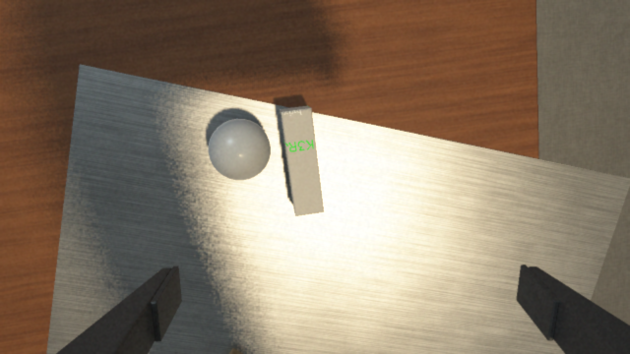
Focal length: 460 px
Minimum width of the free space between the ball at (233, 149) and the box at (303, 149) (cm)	1.0
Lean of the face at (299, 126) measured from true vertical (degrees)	90
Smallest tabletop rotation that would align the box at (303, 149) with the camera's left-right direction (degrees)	83
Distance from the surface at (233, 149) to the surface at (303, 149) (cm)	4.8
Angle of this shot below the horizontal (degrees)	77
